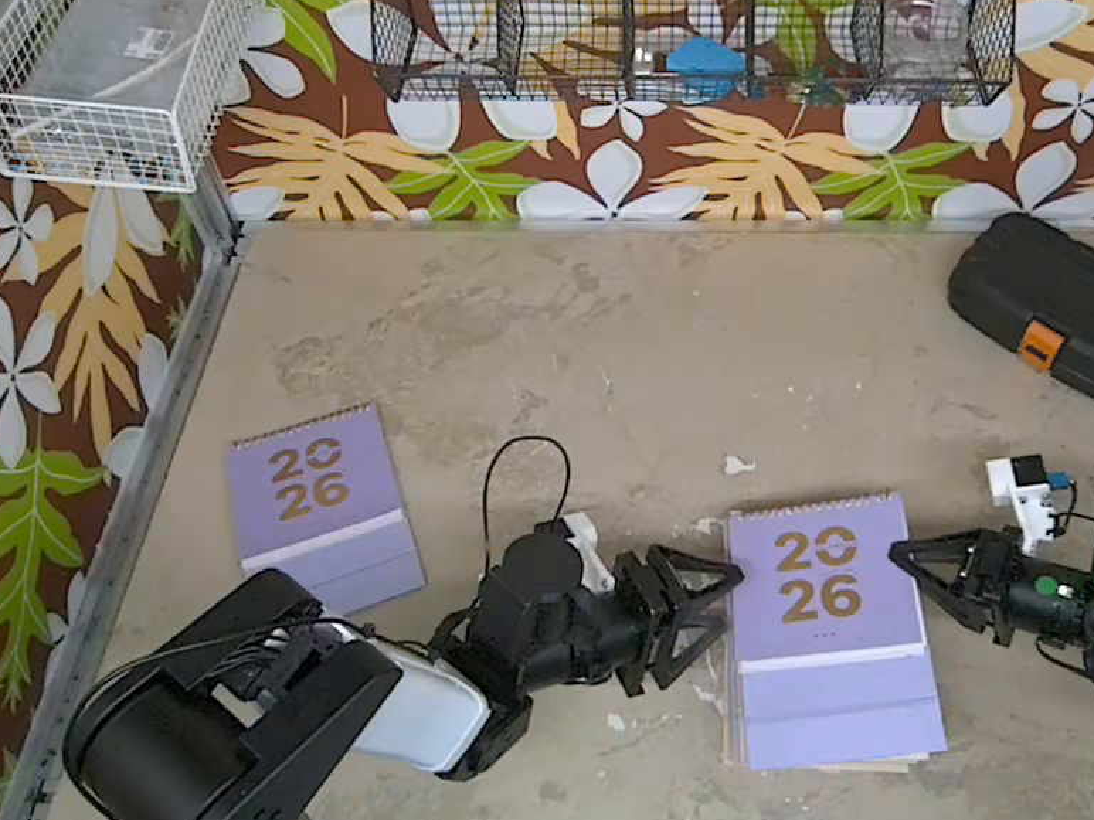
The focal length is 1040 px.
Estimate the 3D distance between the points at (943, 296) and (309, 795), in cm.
86.6
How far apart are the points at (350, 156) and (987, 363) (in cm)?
75.0
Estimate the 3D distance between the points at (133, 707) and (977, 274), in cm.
89.6
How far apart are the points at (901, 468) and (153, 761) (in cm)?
73.1
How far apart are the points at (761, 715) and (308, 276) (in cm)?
71.8
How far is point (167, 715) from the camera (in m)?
0.479
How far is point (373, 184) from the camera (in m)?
1.235
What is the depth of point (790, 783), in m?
0.836
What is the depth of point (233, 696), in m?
0.524
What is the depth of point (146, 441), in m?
1.104
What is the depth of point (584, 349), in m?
1.128
